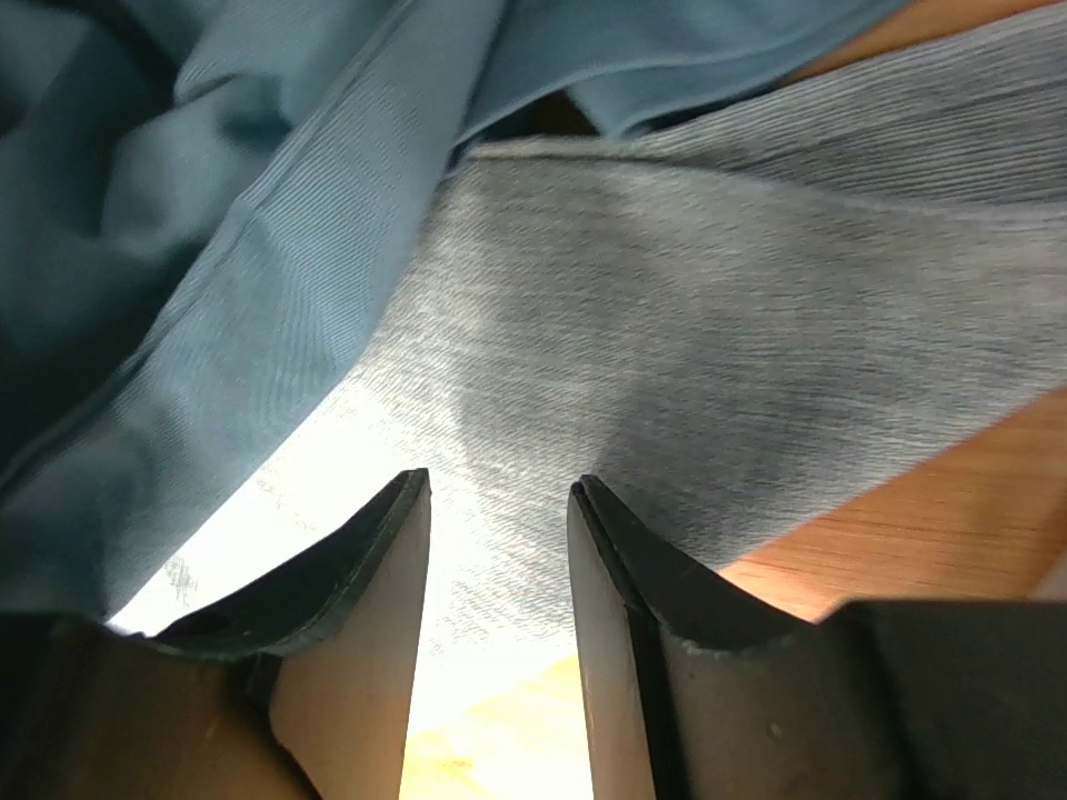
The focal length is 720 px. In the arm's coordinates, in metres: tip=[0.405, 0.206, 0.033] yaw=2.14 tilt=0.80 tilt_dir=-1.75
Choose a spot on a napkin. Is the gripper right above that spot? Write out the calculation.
Napkin: pixel (796, 282)
Where the gripper would land: (527, 459)
Offset right in the picture ≈ 0.052 m
Offset up in the picture ≈ 0.046 m
Picture right, in the arm's axes = (cos(yaw), sin(yaw)) = (cos(2.14), sin(2.14)) = (-0.539, 0.842)
Picture up, in the arm's axes = (-sin(yaw), cos(yaw)) = (-0.842, -0.539)
Move = offset right × picture right + offset up × picture up = 0.052 × (-0.539, 0.842) + 0.046 × (-0.842, -0.539) = (-0.067, 0.019) m
Goal = tip + move = (0.405, 0.206) + (-0.067, 0.019) = (0.338, 0.225) m
Length of the move = √((-0.067)² + 0.019²) = 0.070 m
Lined up (within 0.02 m)? 0.070 ≥ 0.02, so no
